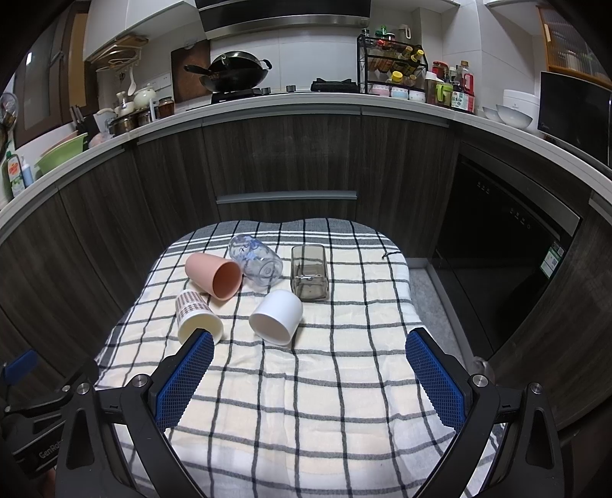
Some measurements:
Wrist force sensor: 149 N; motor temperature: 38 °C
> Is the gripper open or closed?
The gripper is open.
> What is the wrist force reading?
149 N
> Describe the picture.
A gripper with blue pads faces several cups lying on a checked cloth in a kitchen with dark wood-look cabinets.
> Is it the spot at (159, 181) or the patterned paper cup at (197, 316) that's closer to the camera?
patterned paper cup at (197, 316)
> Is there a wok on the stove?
Yes, a dark wok is on the stove.
